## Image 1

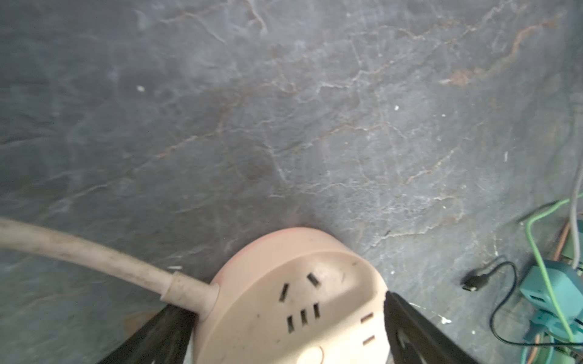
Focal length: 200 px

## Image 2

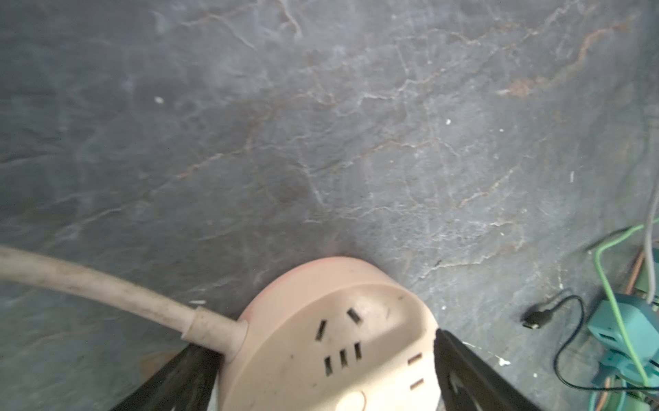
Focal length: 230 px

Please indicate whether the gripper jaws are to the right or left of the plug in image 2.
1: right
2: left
2: left
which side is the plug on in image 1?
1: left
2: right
2: right
